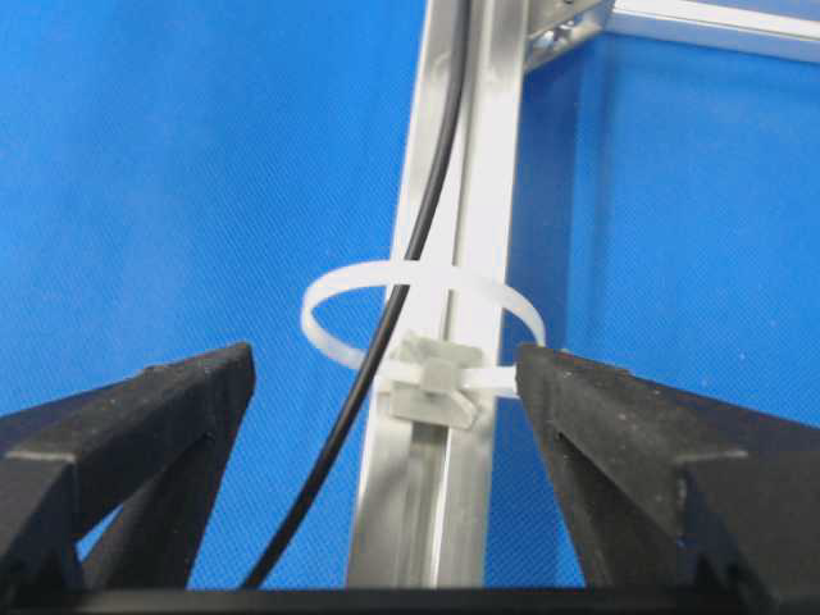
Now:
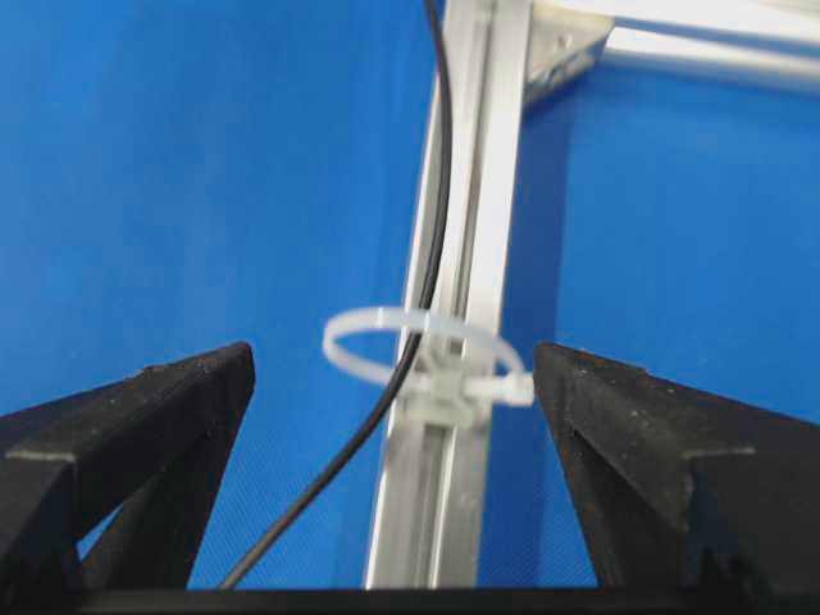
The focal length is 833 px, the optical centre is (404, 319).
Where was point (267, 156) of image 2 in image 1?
[234, 128]
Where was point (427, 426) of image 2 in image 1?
[416, 425]
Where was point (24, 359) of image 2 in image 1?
out of view
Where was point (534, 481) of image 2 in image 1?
[543, 495]
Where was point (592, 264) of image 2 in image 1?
[604, 249]
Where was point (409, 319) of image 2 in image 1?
[395, 272]
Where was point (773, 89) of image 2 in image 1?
[797, 62]
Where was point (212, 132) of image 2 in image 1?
[172, 101]
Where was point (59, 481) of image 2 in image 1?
on the gripper
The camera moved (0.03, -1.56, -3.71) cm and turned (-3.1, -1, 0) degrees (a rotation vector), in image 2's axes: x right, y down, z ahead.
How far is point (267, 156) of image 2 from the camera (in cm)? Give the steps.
Same point in image 1: (234, 128)
Lens distortion: small
Corrected for the turn = (234, 128) rotated by (3.1, 1, 0) degrees = (247, 81)
Shift in y = 81 − 156 = -75 px
Pixels from centre = 81 − 319 = -238 px
Depth = (focal length × move down − pixels from centre × move ahead) ÷ shift = (833 × (-1.56) − (-238) × (-3.71)) ÷ (-75) = (-1299.48 − 882.98) ÷ (-75) = -2182.46 ÷ (-75) = 29.1 cm
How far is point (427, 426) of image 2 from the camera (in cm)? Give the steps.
Same point in image 1: (416, 425)
Lens distortion: small
Corrected for the turn = (416, 425) rotated by (3.1, 1, 0) degrees = (430, 380)
Shift in y = 380 − 426 = -46 px
Pixels from centre = 380 − 319 = 61 px
Depth = (focal length × move down − pixels from centre × move ahead) ÷ shift = (833 × (-1.56) − 61 × (-3.71)) ÷ (-46) = (-1299.48 − (-226.31)) ÷ (-46) = -1073.17 ÷ (-46) = 23.3 cm
